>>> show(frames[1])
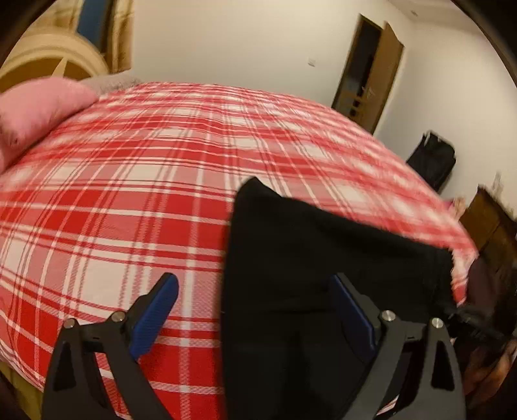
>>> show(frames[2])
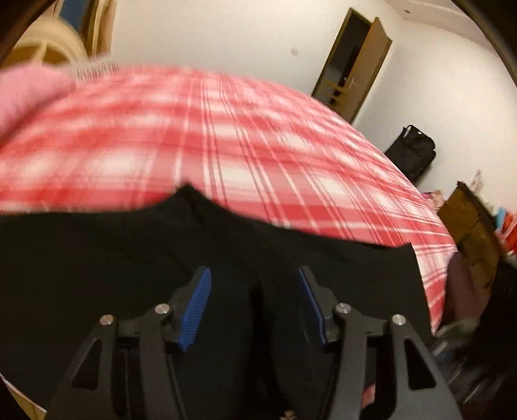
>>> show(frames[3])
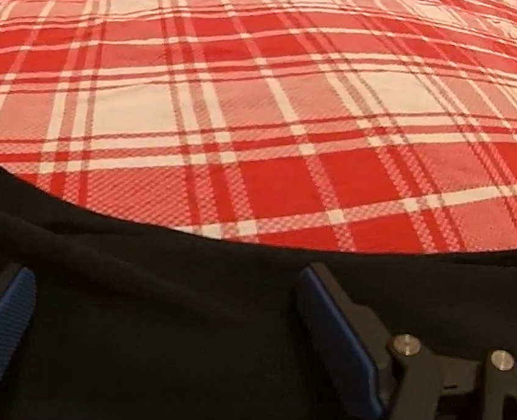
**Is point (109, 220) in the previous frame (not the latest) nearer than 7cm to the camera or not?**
No

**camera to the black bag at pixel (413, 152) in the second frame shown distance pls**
From the look of it, the black bag at pixel (413, 152) in the second frame shown is 156.0cm from the camera.

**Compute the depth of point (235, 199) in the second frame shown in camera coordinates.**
Point (235, 199) in the second frame shown appears at a camera distance of 24.6cm.

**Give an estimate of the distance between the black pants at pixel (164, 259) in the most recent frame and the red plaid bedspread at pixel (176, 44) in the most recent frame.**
The black pants at pixel (164, 259) in the most recent frame and the red plaid bedspread at pixel (176, 44) in the most recent frame are 18.0cm apart.

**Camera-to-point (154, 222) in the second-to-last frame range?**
Point (154, 222) in the second-to-last frame has a depth from the camera of 16.2cm.

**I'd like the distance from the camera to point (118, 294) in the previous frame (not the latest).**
Point (118, 294) in the previous frame (not the latest) appears at a camera distance of 11.5cm.

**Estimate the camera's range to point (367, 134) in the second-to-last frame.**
Point (367, 134) in the second-to-last frame has a depth from the camera of 238.6cm.

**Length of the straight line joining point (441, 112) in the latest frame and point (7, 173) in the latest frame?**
A string stretched from point (441, 112) in the latest frame to point (7, 173) in the latest frame would measure 24.6cm.

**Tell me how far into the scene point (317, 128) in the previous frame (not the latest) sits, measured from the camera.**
Looking through the camera, point (317, 128) in the previous frame (not the latest) is about 59.7cm away.

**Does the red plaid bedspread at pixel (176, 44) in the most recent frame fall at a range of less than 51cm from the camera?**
Yes

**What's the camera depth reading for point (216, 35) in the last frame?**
The z-distance from the camera to point (216, 35) in the last frame is 25.5cm.

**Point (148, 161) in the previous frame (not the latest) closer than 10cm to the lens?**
No

